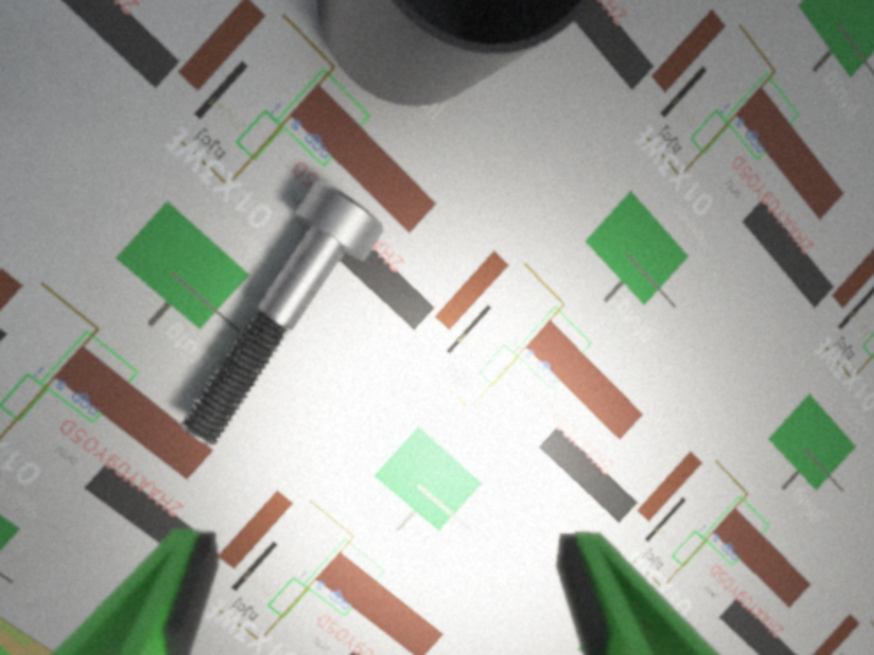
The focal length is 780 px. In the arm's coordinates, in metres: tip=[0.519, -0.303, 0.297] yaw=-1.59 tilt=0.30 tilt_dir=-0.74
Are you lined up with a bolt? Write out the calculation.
Bolt: at (284, 303)
Going straight down, the gripper lands at: (275, 327)
Offset right in the image ≈ 0.004 m
Offset up in the image ≈ 0.011 m
Image right, in the arm's axes = (cos(yaw), sin(yaw)) = (cos(-1.59), sin(-1.59)) = (-0.019, -1.000)
Image up, in the arm's axes = (-sin(yaw), cos(yaw)) = (1.000, -0.019)
Move = offset right × image right + offset up × image up = 0.004 × (-0.019, -1.000) + 0.011 × (1.000, -0.019) = (0.011, -0.004) m
New position = tip + move = (0.519, -0.303) + (0.011, -0.004) = (0.530, -0.307) m
Length of the move = √(0.011² + (-0.004)²) = 0.012 m
Lined up (within 0.02 m)? 0.012 < 0.02, so yes
